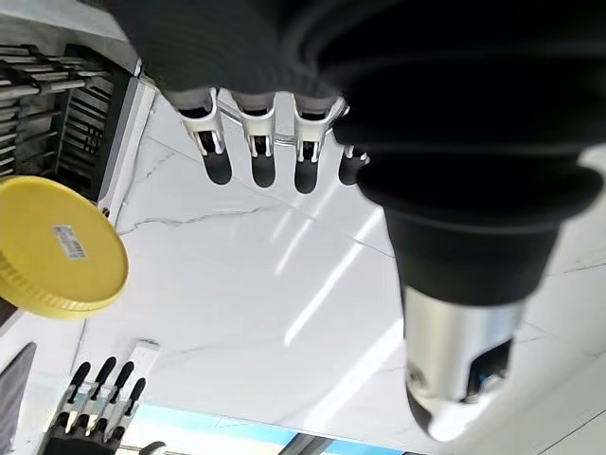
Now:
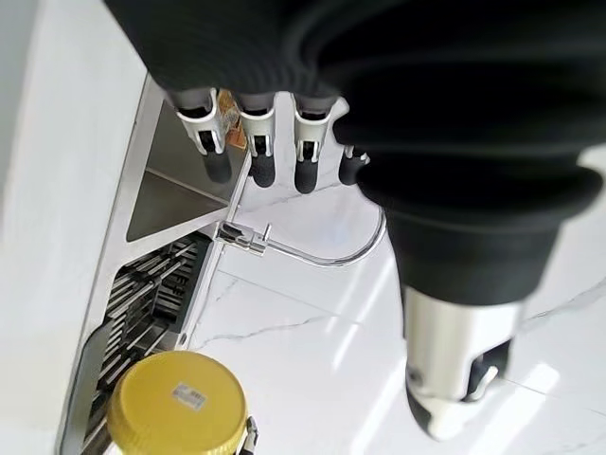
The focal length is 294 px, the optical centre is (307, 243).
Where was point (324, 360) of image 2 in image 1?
[271, 253]
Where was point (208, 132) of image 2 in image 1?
on the gripper
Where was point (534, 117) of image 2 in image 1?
on the gripper
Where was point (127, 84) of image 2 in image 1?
out of view
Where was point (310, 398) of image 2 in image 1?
[253, 289]
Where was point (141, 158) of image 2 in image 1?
out of view
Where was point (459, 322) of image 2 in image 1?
on the gripper
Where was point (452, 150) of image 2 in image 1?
on the gripper
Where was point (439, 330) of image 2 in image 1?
on the gripper
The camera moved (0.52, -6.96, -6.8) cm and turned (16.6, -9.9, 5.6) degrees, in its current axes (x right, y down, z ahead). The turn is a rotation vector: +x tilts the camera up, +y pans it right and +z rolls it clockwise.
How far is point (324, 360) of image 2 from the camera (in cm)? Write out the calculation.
Match in image 1: (271, 253)
Lens distortion: small
With the camera's turn undone = (271, 253) rotated by (-16.6, 9.9, -5.6) degrees = (327, 343)
Parallax in y = 343 - 360 = -17 px
Pixels from centre = 343 - 243 = 100 px
Depth = (focal length * move down - pixels from centre * move ahead) / parallax = (294 * (-6.96) - 100 * (-6.8)) / (-17) = (-2046.24 - (-680)) / (-17) = -1366.24 / (-17) = 80.4 cm
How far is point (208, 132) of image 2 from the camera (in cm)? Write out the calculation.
Match in image 1: it moves with the camera, so can't triangulate
Depth ~ 13.4 cm
